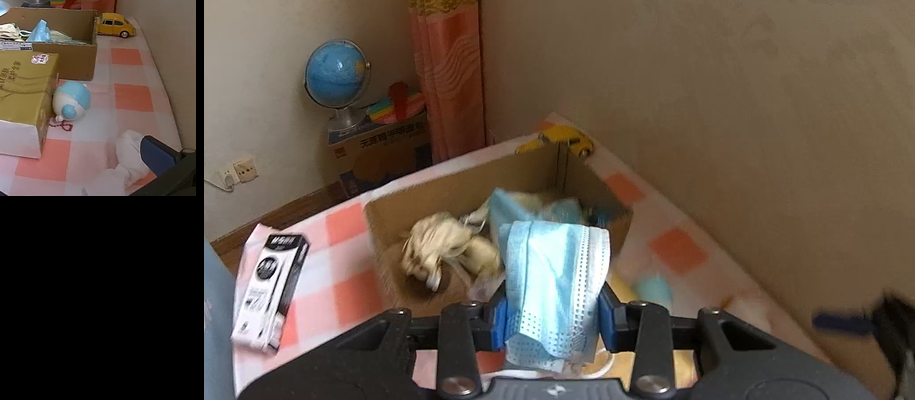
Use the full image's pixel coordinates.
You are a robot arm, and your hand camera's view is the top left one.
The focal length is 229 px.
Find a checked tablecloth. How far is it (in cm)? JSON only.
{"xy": [45, 167], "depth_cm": 23.4}
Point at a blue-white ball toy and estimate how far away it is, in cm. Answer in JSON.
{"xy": [71, 100], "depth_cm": 26.6}
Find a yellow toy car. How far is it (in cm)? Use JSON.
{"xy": [116, 25], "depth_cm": 46.7}
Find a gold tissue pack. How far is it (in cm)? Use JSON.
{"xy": [12, 97], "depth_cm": 23.4}
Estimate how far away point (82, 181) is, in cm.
22.1
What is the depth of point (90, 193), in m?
0.209
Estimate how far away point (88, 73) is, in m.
0.344
